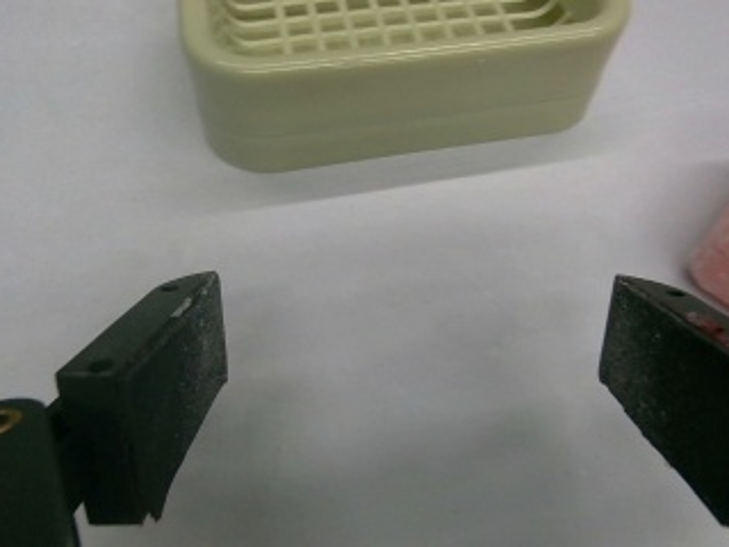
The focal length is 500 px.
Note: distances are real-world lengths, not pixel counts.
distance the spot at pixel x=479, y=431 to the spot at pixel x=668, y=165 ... 103 millimeters
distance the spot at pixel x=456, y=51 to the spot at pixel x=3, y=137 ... 132 millimeters
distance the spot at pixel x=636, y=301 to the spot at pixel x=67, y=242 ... 132 millimeters
